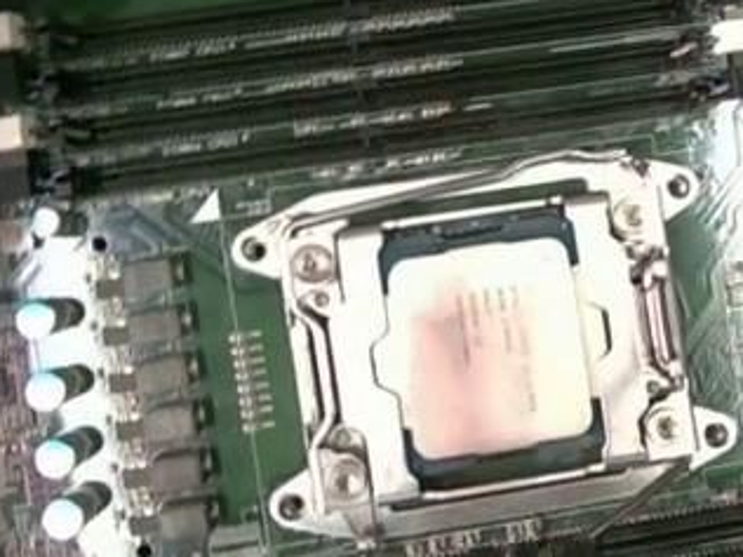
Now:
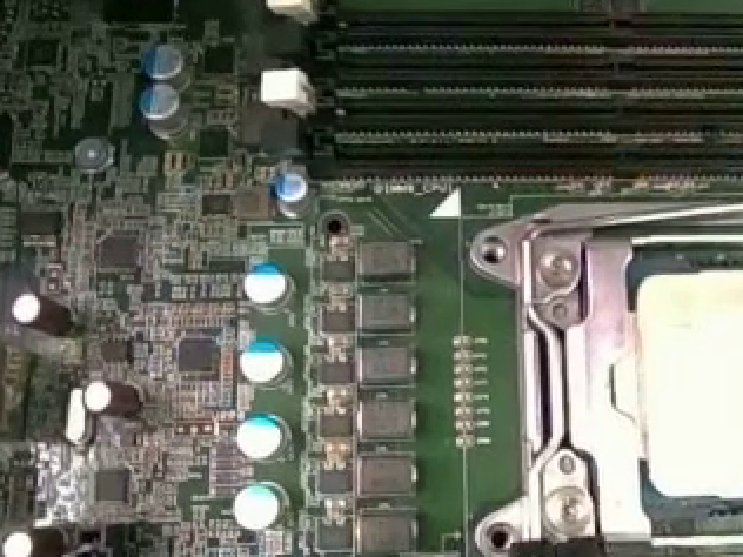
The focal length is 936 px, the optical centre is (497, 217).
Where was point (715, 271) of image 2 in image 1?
[463, 246]
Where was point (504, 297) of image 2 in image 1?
[272, 291]
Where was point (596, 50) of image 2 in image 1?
[333, 33]
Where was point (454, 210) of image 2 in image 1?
[214, 213]
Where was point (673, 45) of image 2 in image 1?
[413, 13]
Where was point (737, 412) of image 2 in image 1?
[490, 376]
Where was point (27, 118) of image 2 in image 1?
out of view
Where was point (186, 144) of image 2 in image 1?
out of view
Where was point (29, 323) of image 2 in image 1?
out of view
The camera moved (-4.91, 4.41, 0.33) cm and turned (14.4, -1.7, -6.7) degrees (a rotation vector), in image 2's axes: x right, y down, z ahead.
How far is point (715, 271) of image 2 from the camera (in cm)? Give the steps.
Match in image 1: (463, 246)
Lens distortion: small
With the camera's turn undone = (463, 246) rotated by (-14.4, 1.7, 6.7) degrees = (473, 485)
Parallax in x = 473 - 715 = -242 px
Pixels from centre = 473 - 497 = -24 px
Depth = (focal length × move right - pixels from centre × move ahead) / parallax = (936 × (-4.91) - (-24) × 0.33) / (-242) = (-4595.76 - (-7.92)) / (-242) = -4587.84 / (-242) = 19.0 cm
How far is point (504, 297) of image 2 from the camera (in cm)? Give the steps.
Match in image 1: (272, 291)
Lens distortion: small
With the camera's turn undone = (272, 291) rotated by (-14.4, 1.7, 6.7) degrees = (269, 509)
Parallax in x = 269 - 504 = -235 px
Pixels from centre = 269 - 497 = -228 px
Depth = (focal length × move right - pixels from centre × move ahead) / parallax = (936 × (-4.91) - (-228) × 0.33) / (-235) = (-4595.76 - (-75.24)) / (-235) = -4520.52 / (-235) = 19.2 cm
